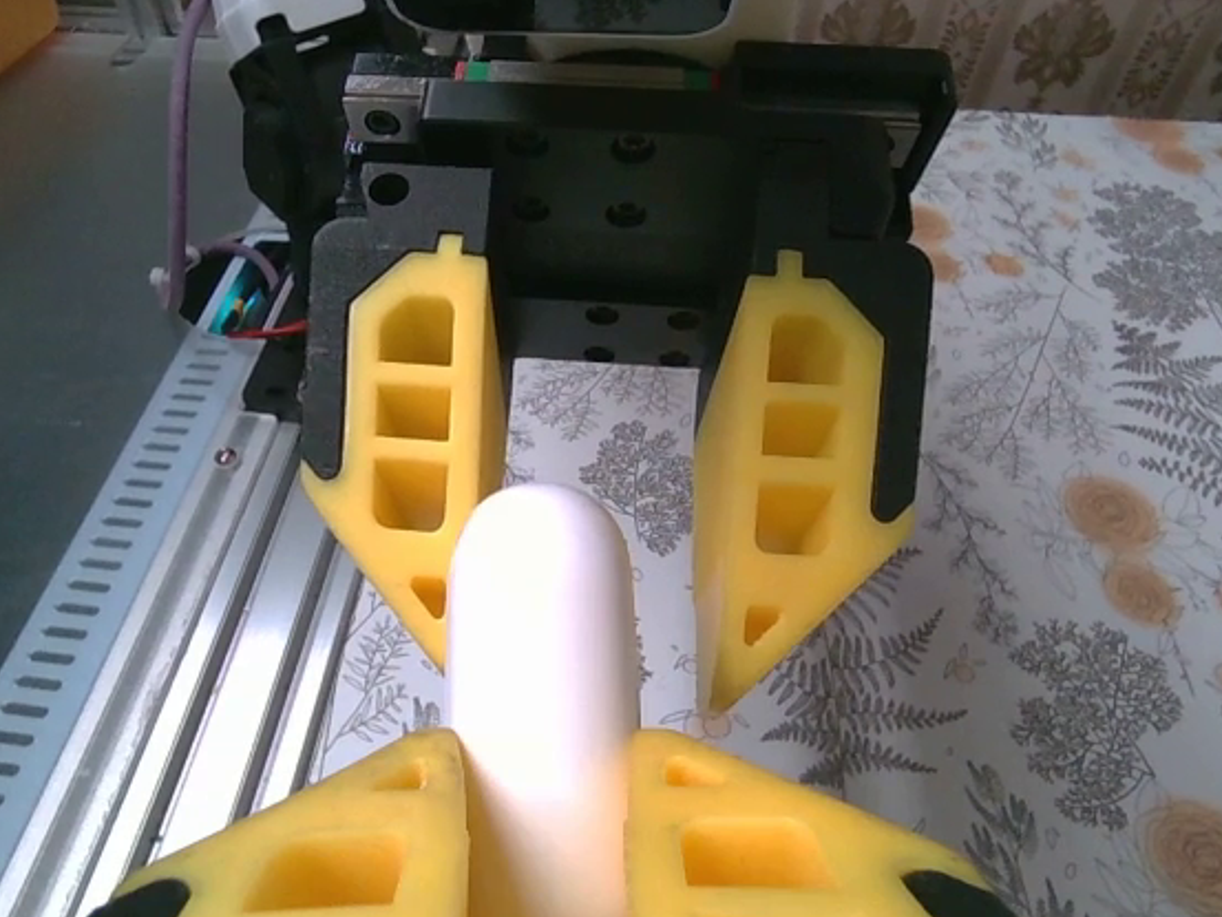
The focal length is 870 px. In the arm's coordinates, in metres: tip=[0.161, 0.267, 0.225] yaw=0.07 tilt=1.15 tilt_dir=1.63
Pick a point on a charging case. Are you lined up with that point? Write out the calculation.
Charging case: pixel (538, 628)
Spot straight below the gripper: (543, 778)
Error right in the image ≈ -0.001 m
Error up in the image ≈ 0.010 m
Image right, in the arm's axes = (cos(yaw), sin(yaw)) = (cos(0.07), sin(0.07)) = (0.998, 0.070)
Image up, in the arm's axes = (-sin(yaw), cos(yaw)) = (-0.070, 0.998)
Move = error right × image right + error up × image up = -0.001 × (0.998, 0.070) + 0.010 × (-0.070, 0.998) = (-0.002, 0.010) m
New position = tip + move = (0.161, 0.267) + (-0.002, 0.010) = (0.159, 0.277) m
Length of the move = √((-0.002)² + 0.010²) = 0.010 m
Lined up (within 0.02 m)? 0.010 < 0.02, so yes
